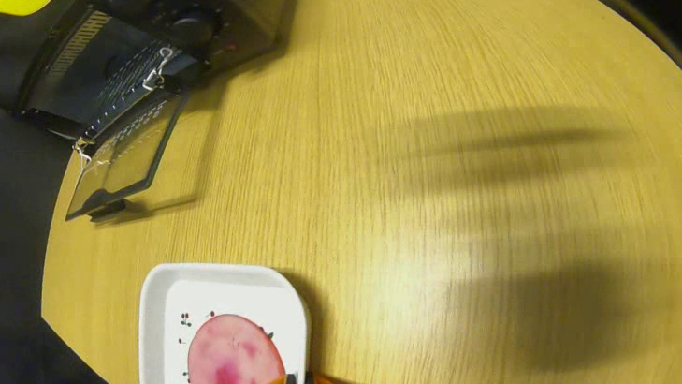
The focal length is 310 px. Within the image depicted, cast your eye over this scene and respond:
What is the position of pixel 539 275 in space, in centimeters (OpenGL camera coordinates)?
(9.3, -3.7, -11.5)

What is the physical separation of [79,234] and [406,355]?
1.743 ft

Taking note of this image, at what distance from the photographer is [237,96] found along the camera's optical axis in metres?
0.249

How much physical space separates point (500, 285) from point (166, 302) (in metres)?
0.226

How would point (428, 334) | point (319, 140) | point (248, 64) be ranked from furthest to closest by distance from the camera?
point (248, 64) → point (319, 140) → point (428, 334)

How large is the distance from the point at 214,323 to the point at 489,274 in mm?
163

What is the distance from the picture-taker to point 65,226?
0.448m

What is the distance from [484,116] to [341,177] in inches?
3.57

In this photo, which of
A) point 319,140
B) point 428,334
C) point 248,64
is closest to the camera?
point 428,334

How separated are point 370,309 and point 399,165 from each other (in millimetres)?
88

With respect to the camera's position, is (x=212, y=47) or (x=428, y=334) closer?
(x=428, y=334)

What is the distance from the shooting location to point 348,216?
0.168 metres

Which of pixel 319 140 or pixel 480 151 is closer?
pixel 480 151

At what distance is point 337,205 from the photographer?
0.568ft

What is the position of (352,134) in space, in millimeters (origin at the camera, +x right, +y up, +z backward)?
(7, 40, -183)

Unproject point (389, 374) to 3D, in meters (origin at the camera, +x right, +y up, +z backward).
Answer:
(0.027, -0.101, -0.125)

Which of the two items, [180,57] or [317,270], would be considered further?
[180,57]

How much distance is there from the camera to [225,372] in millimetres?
145

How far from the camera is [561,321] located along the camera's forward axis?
101 mm

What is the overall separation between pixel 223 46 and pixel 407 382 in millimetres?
303

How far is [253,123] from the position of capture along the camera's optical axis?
22.8 centimetres

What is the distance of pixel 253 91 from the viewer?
0.794 ft

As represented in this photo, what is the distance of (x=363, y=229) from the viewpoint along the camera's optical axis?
0.162m
